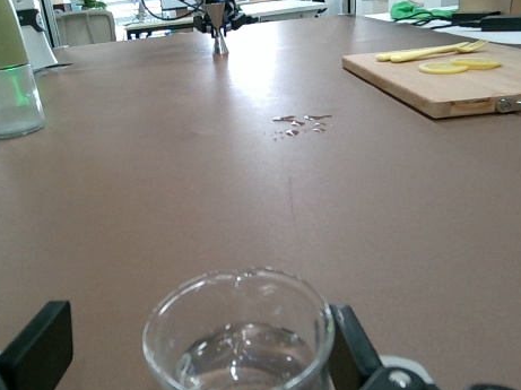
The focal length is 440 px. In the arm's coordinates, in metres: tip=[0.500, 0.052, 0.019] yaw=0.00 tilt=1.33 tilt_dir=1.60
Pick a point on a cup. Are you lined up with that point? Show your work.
Cup: at (237, 343)
Spot straight below the gripper: (211, 358)
Offset right in the image ≈ 0.010 m
Offset up in the image ≈ 0.007 m
Image right, in the arm's axes = (cos(yaw), sin(yaw)) = (cos(0.00), sin(0.00)) = (1.000, 0.000)
Image up, in the arm's axes = (-sin(yaw), cos(yaw)) = (0.000, 1.000)
Move = offset right × image right + offset up × image up = 0.010 × (1.000, 0.000) + 0.007 × (0.000, 1.000) = (0.010, 0.007) m
New position = tip + move = (0.500, 0.052) + (0.010, 0.007) = (0.510, 0.059) m
Distance to move = √(0.010² + 0.007²) = 0.012 m
Lined up (within 0.02 m)? 0.012 < 0.02, so yes
